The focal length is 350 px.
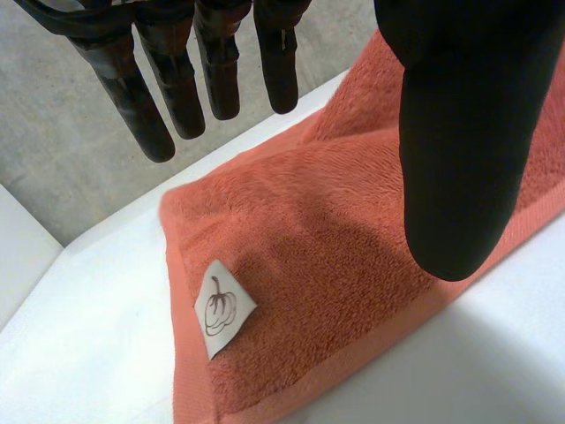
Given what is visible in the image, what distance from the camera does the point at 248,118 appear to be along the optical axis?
0.664 m

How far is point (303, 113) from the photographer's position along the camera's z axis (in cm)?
55.9

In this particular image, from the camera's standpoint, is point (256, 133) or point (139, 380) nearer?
point (139, 380)

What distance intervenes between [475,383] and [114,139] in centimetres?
64.8

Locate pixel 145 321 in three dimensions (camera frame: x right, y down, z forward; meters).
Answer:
(-0.098, 0.075, 0.245)

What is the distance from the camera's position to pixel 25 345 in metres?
0.325

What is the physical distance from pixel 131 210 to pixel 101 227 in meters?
0.066

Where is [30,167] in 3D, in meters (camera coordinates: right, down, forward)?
(-0.438, -0.082, 0.594)

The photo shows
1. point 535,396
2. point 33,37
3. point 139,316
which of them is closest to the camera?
point 535,396

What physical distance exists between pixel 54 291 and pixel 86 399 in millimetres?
275

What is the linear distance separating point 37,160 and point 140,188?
172 mm

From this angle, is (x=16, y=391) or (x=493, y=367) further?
(x=16, y=391)

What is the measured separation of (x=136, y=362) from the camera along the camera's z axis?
0.208 m

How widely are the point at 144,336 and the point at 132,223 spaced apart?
323mm

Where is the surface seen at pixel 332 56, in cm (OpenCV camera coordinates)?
(9.5, -30.6, 66.8)

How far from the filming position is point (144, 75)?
593 millimetres

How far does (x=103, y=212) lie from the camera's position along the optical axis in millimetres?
650

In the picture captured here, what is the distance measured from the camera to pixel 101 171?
627 millimetres

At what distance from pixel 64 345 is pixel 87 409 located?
10.9 centimetres

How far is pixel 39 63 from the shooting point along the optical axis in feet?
1.805

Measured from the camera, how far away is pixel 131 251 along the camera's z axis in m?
0.396

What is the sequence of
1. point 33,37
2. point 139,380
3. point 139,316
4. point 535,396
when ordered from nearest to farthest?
point 535,396
point 139,380
point 139,316
point 33,37

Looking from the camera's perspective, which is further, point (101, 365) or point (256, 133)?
point (256, 133)
